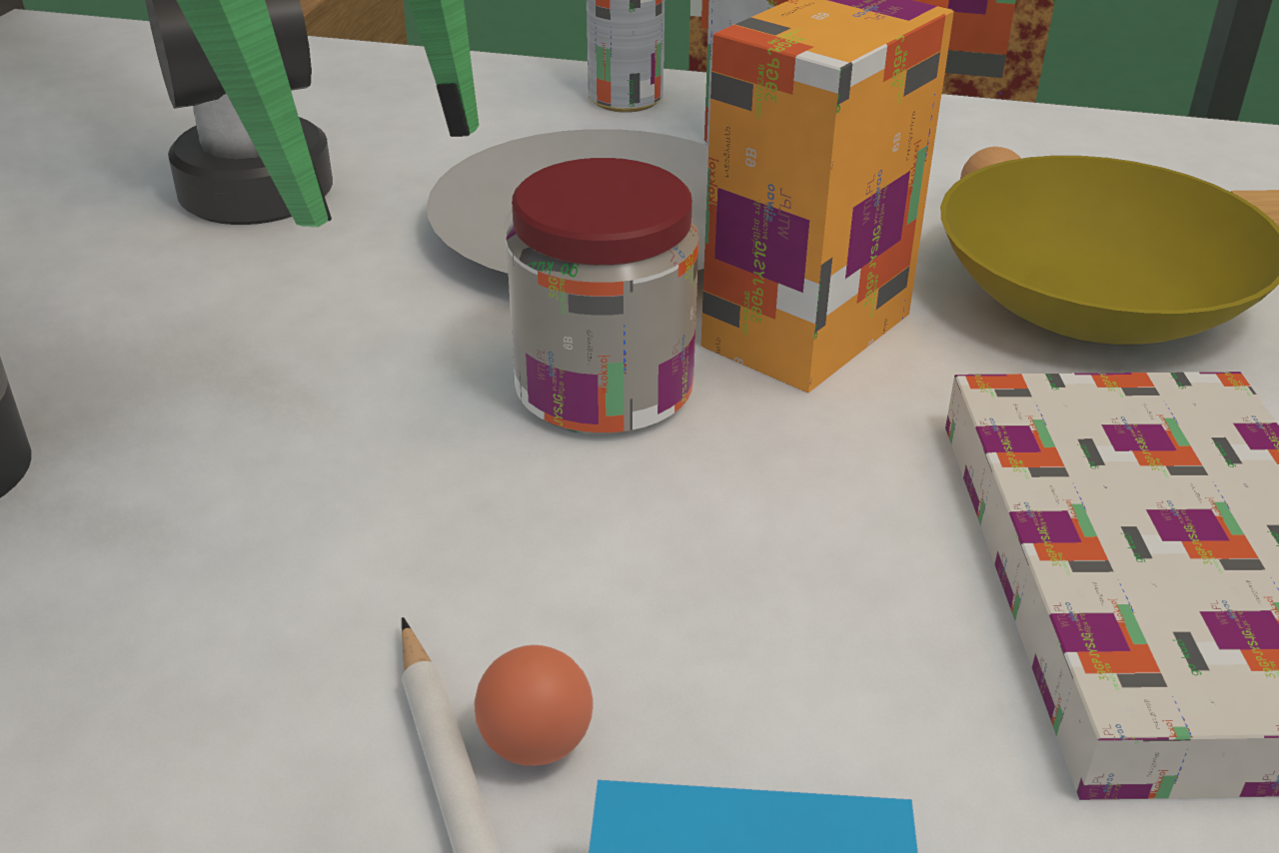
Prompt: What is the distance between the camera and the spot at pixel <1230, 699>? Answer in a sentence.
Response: Looking through the camera, the spot at pixel <1230, 699> is about 440 mm away.

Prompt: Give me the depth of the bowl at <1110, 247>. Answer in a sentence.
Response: The range from the camera to the bowl at <1110, 247> is 746 mm.

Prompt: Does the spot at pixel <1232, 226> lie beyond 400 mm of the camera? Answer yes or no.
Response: Yes

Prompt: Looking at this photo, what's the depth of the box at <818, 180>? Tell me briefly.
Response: The depth of the box at <818, 180> is 577 mm.

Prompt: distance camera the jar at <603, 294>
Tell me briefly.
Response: The jar at <603, 294> is at a depth of 560 mm.

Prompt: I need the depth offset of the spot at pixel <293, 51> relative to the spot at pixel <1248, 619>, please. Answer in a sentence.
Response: The depth of the spot at pixel <293, 51> exceeds that of the spot at pixel <1248, 619> by 270 mm.

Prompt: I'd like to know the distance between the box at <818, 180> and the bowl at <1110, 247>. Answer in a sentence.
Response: A string stretched from the box at <818, 180> to the bowl at <1110, 247> would measure 254 mm.

